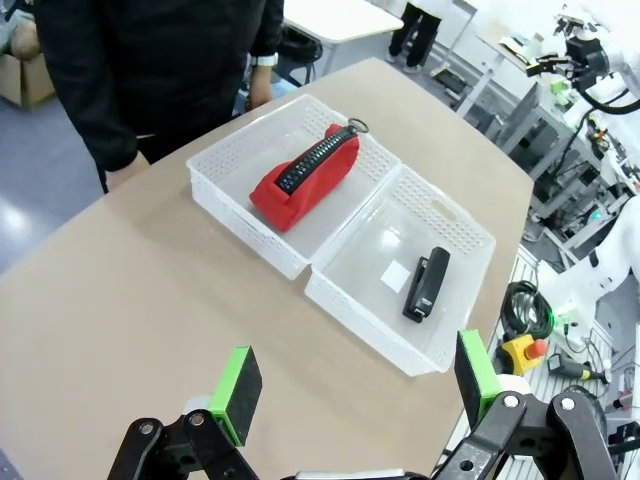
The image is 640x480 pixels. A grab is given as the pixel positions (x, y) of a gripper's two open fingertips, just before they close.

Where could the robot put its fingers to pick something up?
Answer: [[413, 259], [437, 303]]

